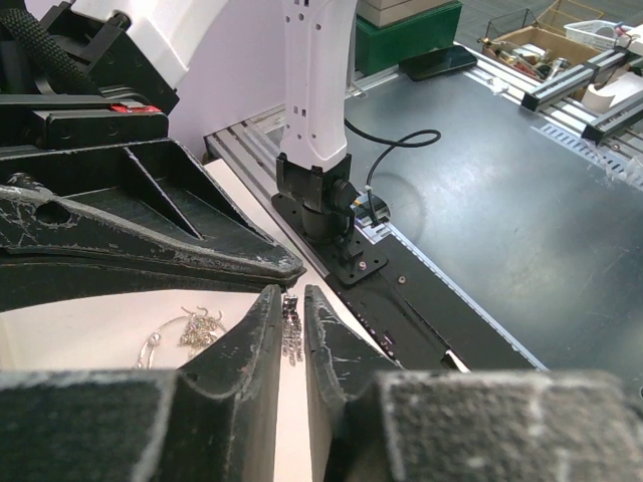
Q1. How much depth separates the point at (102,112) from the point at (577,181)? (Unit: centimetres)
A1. 51.5

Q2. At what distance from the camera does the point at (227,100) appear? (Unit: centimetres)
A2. 76.9

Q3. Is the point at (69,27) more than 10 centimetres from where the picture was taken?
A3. Yes.

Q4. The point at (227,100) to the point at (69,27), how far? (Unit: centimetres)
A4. 55.0

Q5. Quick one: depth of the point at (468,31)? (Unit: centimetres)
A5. 234.0

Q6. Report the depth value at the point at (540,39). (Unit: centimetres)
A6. 215.9

